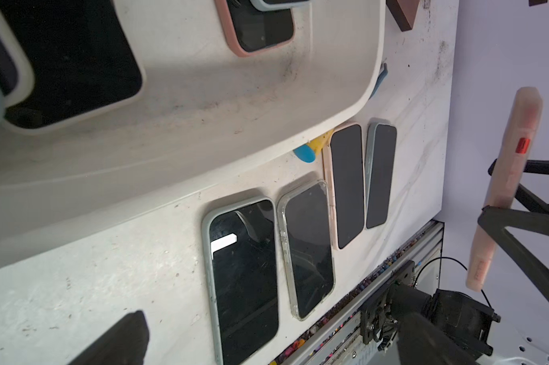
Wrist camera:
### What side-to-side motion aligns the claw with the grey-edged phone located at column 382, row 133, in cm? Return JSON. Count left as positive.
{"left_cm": -15.9}

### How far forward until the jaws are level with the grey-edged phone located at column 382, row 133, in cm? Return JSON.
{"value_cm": 32.3}

